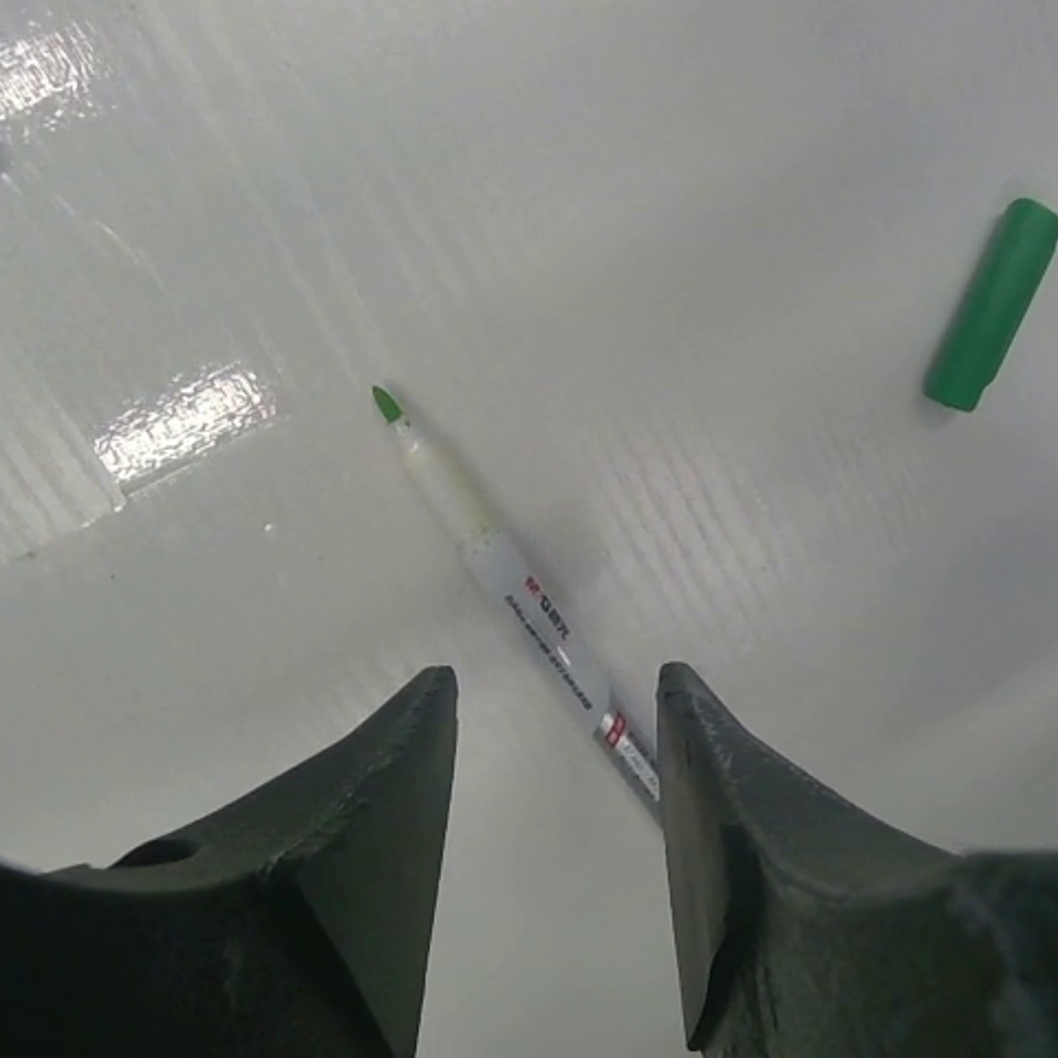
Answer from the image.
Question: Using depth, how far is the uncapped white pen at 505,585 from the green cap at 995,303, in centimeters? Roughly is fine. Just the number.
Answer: 11

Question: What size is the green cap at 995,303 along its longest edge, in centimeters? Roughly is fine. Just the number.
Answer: 4

